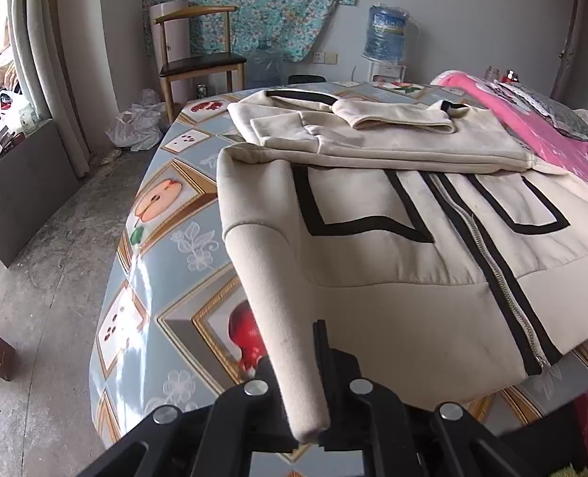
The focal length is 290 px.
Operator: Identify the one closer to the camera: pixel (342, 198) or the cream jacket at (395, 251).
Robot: The cream jacket at (395, 251) is nearer the lens.
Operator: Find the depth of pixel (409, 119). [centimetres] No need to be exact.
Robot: That's 40 centimetres.
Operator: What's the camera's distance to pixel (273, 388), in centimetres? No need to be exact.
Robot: Looks like 8 centimetres.
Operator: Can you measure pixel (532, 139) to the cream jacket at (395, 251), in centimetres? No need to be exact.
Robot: approx 57 centimetres
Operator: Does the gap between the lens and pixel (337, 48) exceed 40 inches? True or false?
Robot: True
